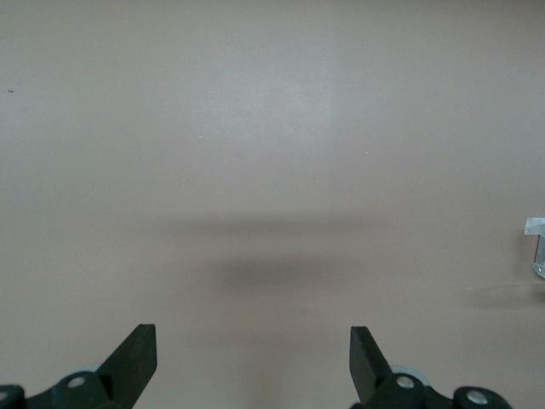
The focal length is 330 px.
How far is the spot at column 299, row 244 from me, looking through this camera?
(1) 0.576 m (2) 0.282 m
(1)

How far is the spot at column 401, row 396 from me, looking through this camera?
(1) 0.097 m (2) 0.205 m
(1)

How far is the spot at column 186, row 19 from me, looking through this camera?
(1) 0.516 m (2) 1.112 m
(1)

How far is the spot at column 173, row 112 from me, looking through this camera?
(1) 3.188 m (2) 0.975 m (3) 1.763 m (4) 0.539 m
(4)

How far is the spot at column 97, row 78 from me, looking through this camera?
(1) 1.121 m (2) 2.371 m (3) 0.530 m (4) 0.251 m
(3)

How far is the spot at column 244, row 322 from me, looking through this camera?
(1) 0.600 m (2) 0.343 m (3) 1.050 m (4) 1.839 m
(1)

